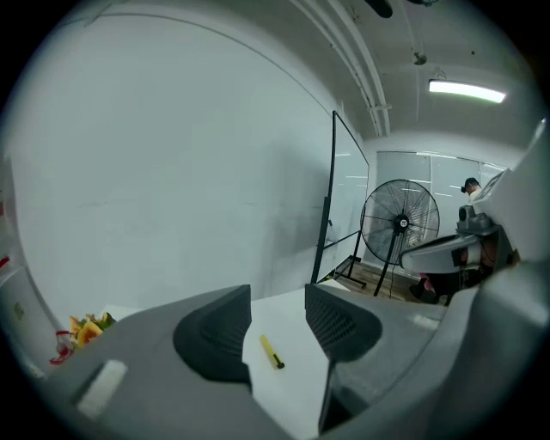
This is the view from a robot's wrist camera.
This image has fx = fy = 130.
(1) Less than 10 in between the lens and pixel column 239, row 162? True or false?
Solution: False
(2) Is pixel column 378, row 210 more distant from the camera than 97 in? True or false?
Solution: False
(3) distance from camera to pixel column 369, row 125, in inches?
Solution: About 76 in
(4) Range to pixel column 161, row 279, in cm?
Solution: About 44 cm
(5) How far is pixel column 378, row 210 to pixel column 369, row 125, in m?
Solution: About 2.29 m
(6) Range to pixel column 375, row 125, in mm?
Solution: About 1578 mm
